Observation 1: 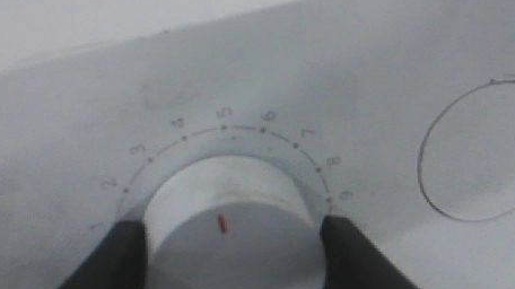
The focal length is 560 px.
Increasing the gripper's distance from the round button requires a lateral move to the left.
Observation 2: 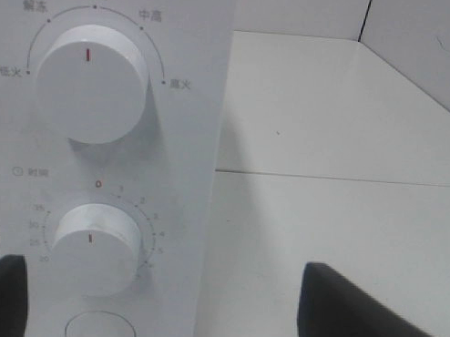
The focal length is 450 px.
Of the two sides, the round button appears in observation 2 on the left.
